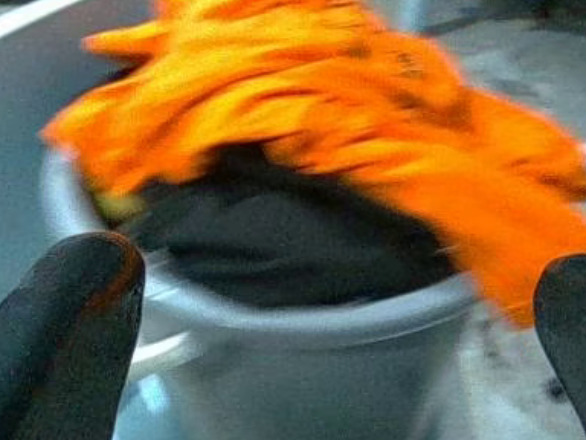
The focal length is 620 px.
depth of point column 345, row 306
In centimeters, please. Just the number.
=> 28.9
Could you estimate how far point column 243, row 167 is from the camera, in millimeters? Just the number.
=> 309
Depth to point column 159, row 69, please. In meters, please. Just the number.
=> 0.347
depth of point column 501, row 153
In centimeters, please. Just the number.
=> 35.3
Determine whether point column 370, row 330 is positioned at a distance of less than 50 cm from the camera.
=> yep
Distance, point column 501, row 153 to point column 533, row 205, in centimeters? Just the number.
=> 7.2
